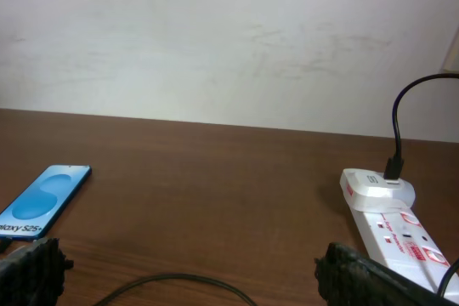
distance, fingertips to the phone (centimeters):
33.4
